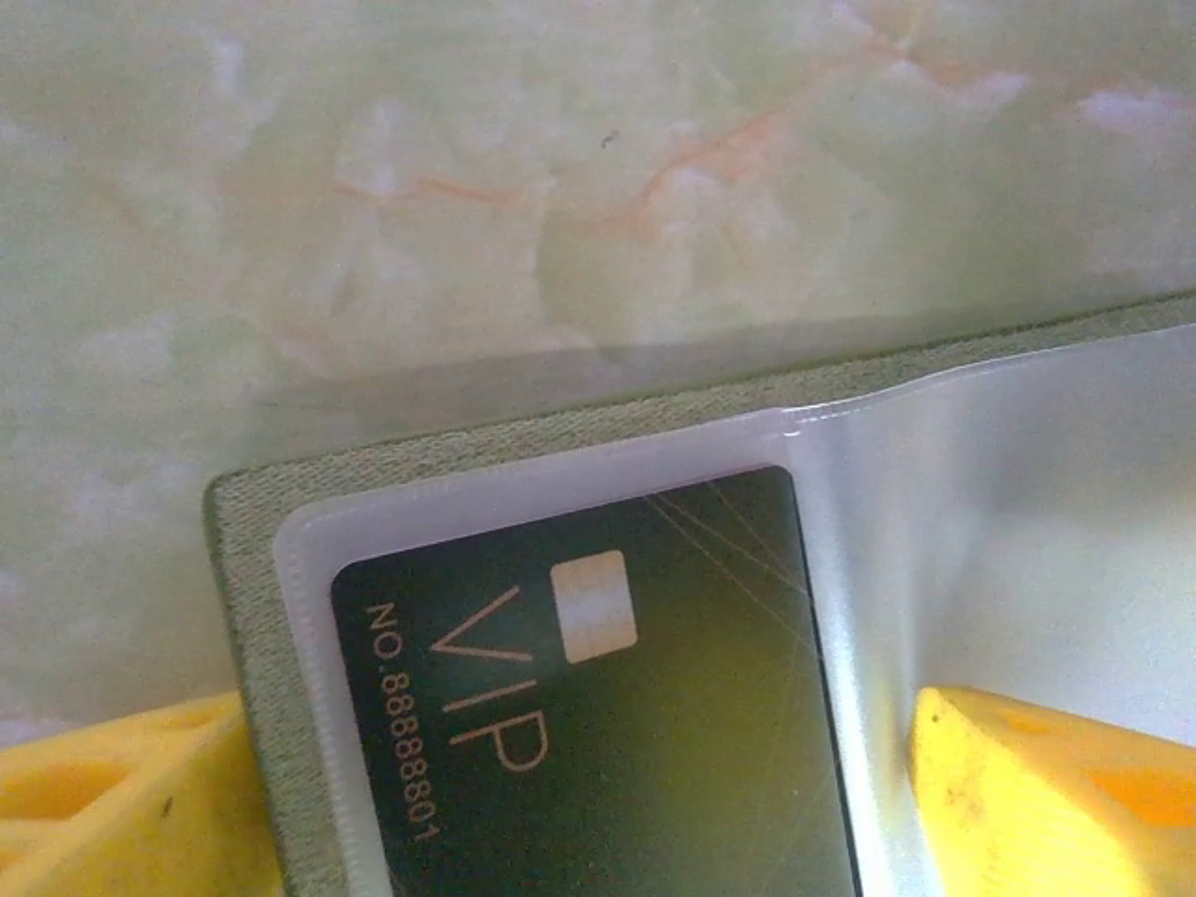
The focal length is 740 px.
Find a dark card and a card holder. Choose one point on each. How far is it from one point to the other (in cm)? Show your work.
Dark card: at (587, 690), depth: about 7.8 cm
Card holder: at (899, 484), depth: about 9.2 cm
Difference in the image plane: about 4.4 cm
Depth difference = 9.2 - 7.8 = 1.4 cm
Distance = sqrt(difference in the image plane^2 + depth difference^2) = sqrt(4.4^2 + 1.4^2) = 4.6 cm
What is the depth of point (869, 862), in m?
0.091
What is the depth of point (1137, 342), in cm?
10.1
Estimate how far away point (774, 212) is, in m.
0.100
